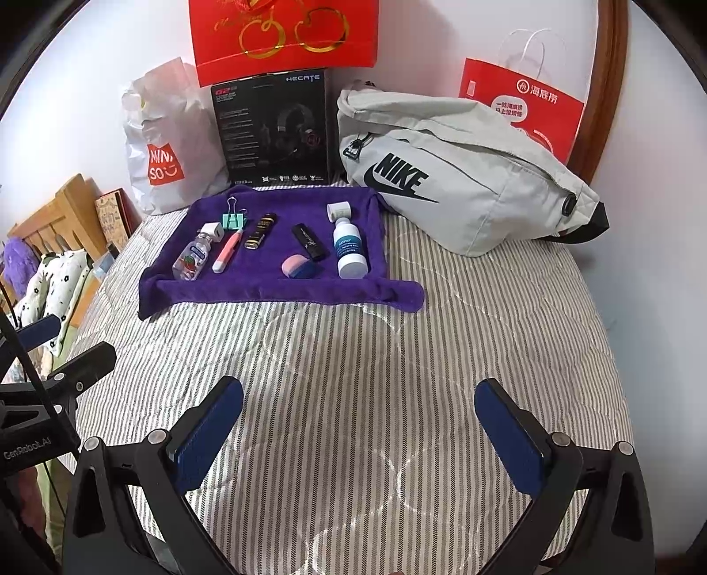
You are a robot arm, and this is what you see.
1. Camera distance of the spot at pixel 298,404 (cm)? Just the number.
25.3
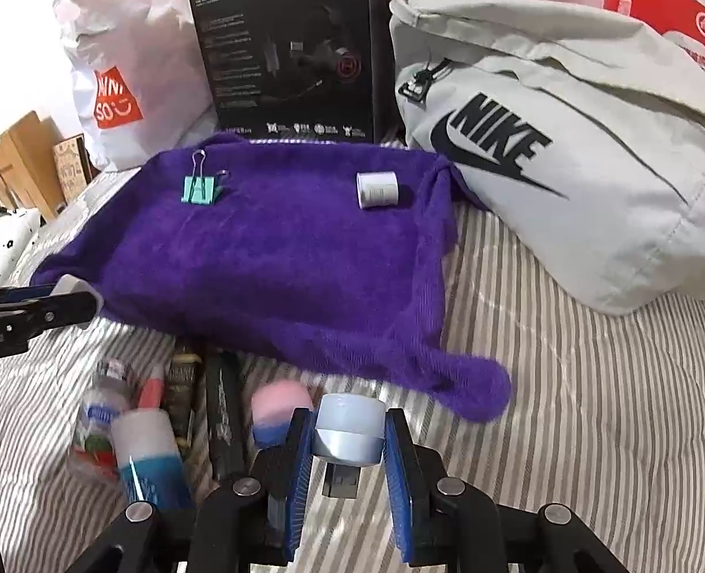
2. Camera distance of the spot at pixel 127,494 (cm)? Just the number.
12.6
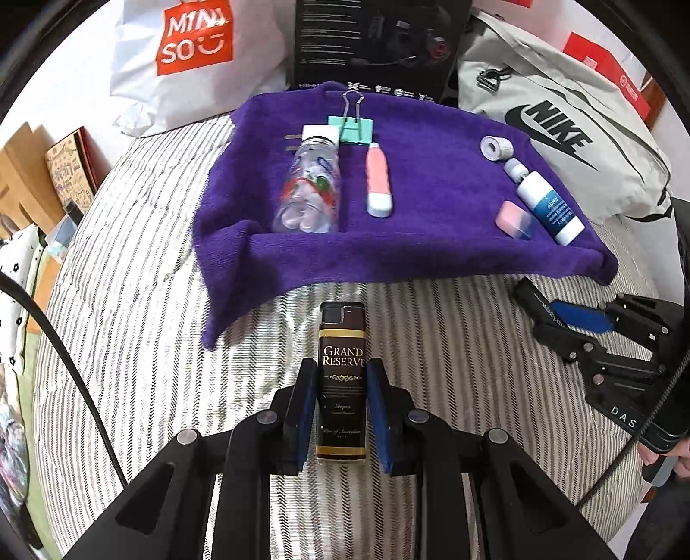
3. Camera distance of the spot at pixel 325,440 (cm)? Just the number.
10.5
